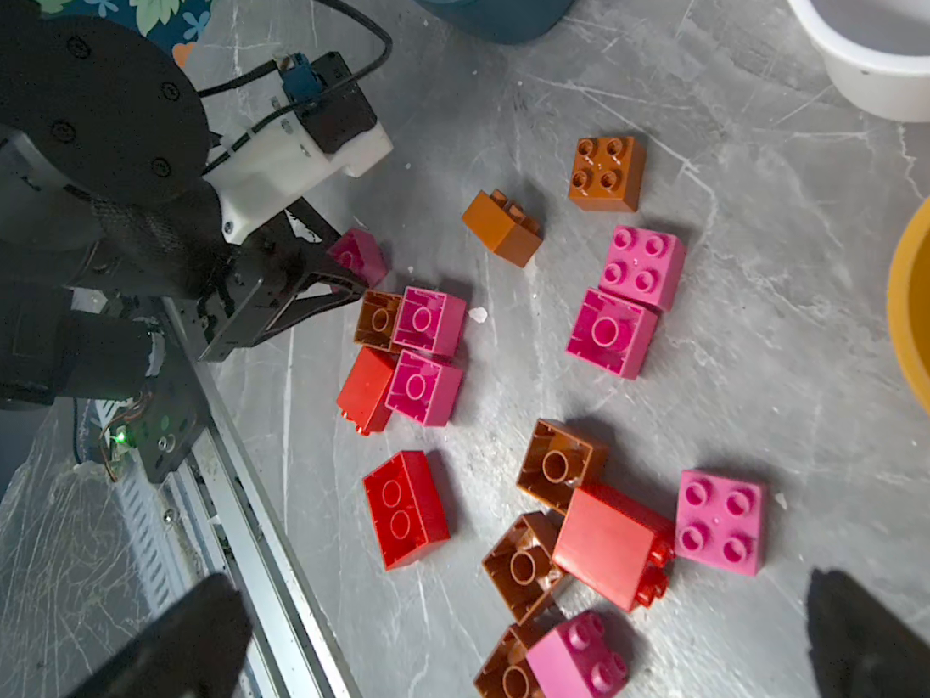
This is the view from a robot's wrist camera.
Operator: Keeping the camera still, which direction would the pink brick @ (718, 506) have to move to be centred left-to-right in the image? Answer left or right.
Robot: left
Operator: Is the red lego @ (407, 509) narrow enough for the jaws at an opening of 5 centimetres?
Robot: yep
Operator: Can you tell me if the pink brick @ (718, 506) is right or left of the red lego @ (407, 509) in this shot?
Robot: right
